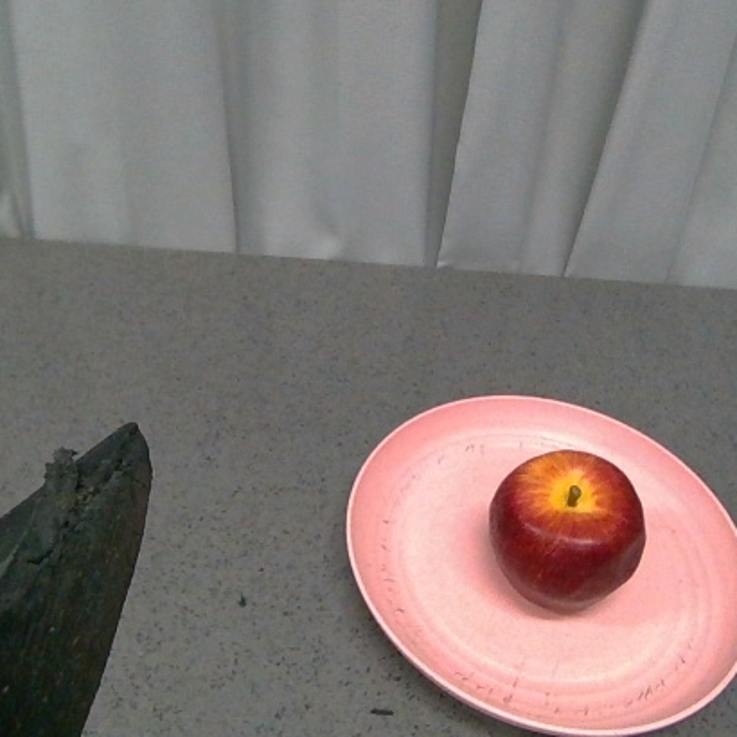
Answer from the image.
From the jaws, how far left or right is the apple @ [565, 516]?
[1] 8.6 centimeters left [2] 8.6 centimeters right
[2] 8.6 centimeters right
How far does the TCP still need to travel forward to reach the level of the plate @ [630, 665]?
[1] 22.8 centimeters [2] 14.7 centimeters [3] 9.5 centimeters [4] 6.1 centimeters
[2] 14.7 centimeters
Distance of the apple @ [565, 516] from the lens?
[1] 36.1 centimeters [2] 13.1 centimeters [3] 21.8 centimeters [4] 7.9 centimeters
[1] 36.1 centimeters
